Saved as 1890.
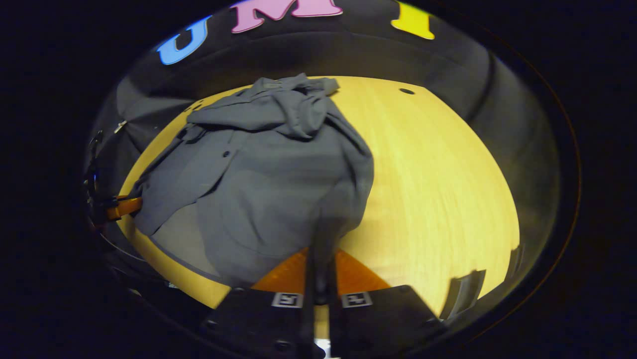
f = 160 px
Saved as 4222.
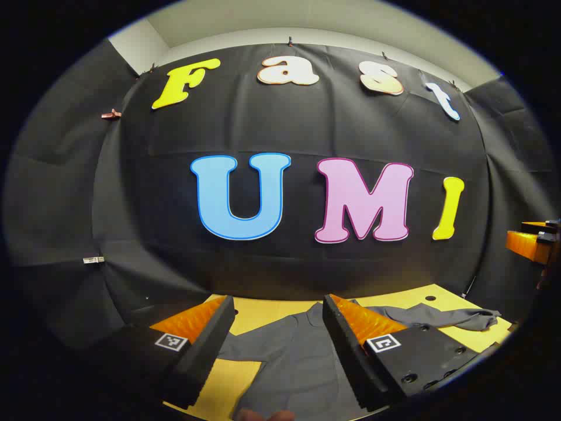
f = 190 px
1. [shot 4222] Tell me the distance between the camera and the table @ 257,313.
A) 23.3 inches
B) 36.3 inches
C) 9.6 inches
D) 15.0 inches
A)
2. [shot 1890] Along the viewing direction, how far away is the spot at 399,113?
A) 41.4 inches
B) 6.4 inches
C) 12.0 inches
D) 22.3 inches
C)
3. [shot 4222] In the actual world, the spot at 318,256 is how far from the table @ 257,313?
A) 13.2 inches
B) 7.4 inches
A)
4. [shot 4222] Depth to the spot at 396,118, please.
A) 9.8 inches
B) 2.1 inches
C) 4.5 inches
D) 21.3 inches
D)
